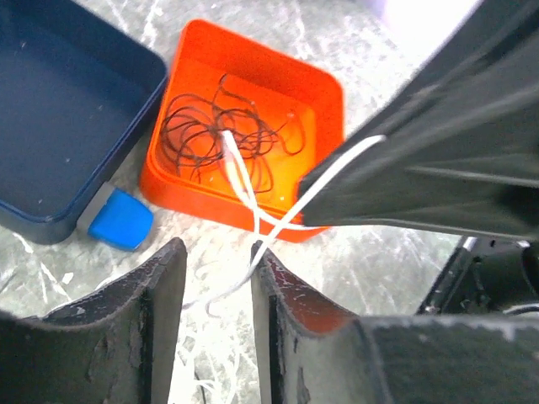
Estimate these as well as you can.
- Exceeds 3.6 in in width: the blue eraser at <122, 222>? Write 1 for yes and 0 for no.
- 0
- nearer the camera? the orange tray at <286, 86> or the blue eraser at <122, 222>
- The blue eraser
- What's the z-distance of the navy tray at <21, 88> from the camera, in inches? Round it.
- 13 in
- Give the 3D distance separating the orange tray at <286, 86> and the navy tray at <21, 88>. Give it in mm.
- 276 mm
